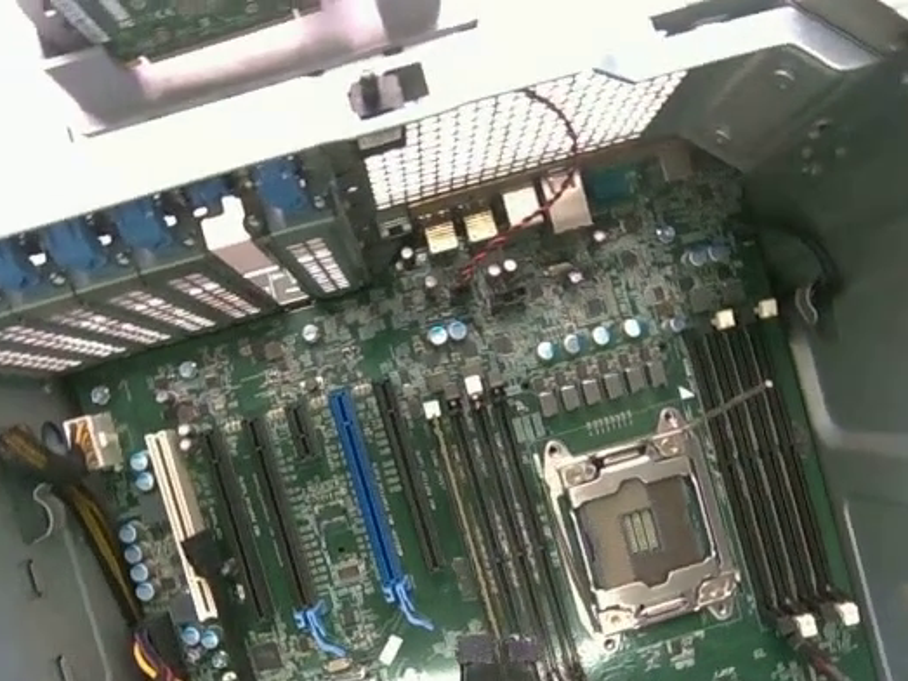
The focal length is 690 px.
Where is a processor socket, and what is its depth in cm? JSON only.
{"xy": [644, 539], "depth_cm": 31.8}
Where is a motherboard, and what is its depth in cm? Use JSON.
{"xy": [535, 443], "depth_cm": 31.7}
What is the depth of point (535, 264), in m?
0.316
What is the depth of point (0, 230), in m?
0.161
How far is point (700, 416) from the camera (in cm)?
31.8
